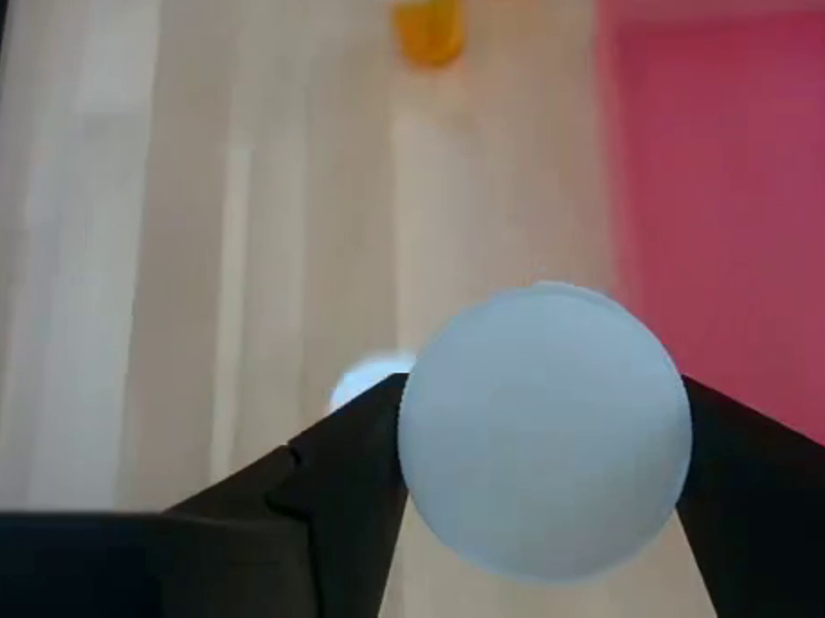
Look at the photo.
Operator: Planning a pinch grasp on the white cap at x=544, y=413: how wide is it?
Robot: About 4.5 centimeters, judging by the image.
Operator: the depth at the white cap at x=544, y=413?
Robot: Approximately 8.7 centimeters.
